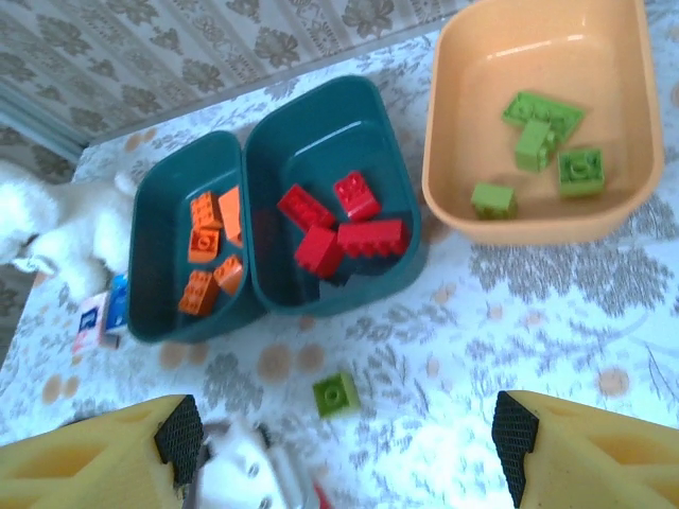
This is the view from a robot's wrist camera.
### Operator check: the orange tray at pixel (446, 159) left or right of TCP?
That's right.

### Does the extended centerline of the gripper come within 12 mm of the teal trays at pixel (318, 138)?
no

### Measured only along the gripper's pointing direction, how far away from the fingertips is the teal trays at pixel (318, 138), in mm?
Something like 437 mm.

